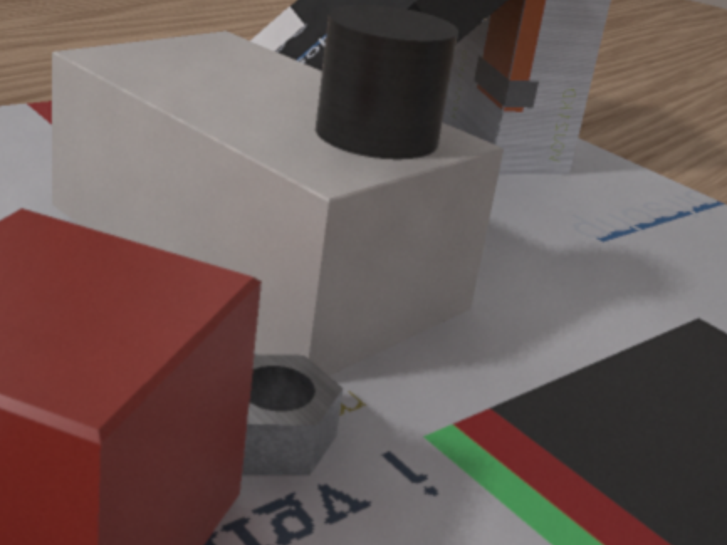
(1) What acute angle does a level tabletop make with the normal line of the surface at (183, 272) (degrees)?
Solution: 90
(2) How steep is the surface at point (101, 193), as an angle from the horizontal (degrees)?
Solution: 90
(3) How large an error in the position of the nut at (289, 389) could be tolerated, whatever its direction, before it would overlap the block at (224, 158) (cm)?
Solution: 0.7
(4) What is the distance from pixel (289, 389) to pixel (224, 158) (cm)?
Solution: 5.9
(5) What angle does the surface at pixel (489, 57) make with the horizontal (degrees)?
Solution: 90
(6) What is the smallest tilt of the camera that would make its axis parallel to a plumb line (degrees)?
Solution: 62
